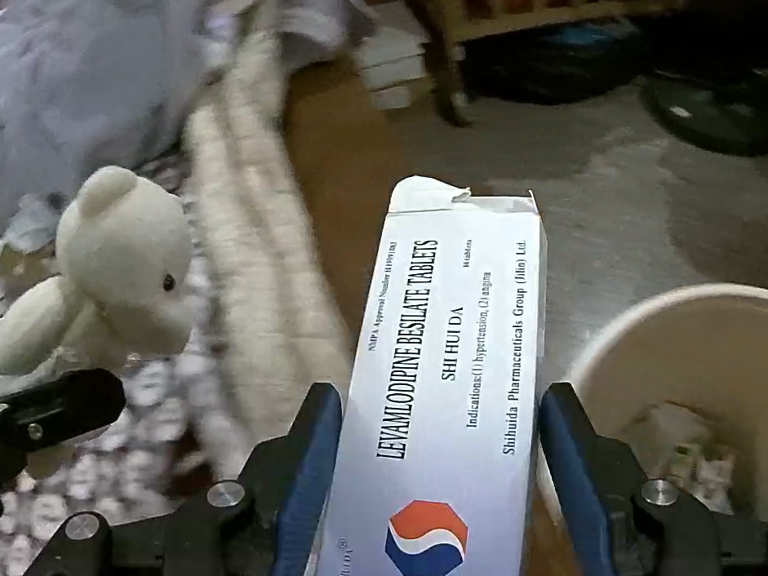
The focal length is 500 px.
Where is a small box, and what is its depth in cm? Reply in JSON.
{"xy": [425, 520], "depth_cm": 10.0}
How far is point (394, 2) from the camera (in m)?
1.21
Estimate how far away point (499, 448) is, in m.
0.10
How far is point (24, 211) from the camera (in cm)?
33.8
